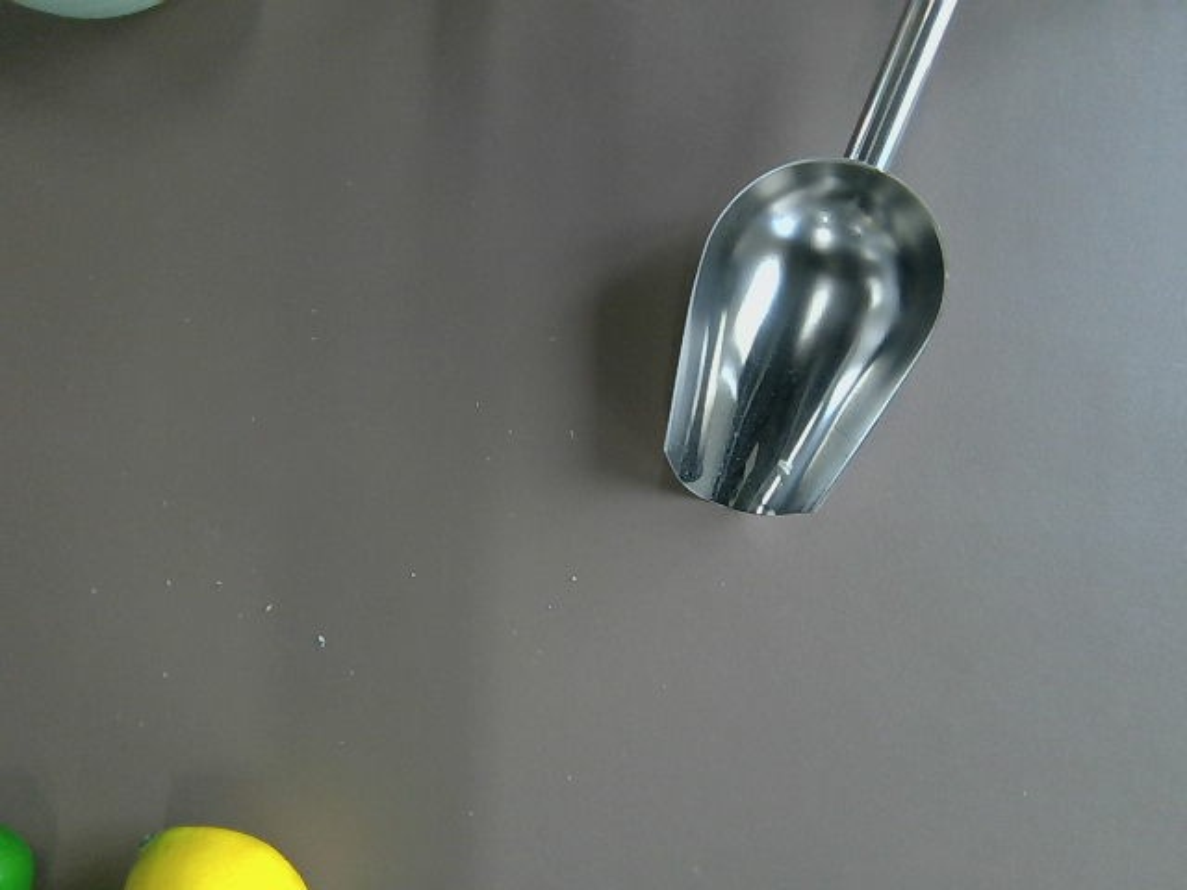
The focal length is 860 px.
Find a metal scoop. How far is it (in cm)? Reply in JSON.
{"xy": [818, 286], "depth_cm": 36.1}
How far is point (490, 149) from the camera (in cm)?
37.8
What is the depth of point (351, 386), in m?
0.38
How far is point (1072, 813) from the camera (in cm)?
37.5
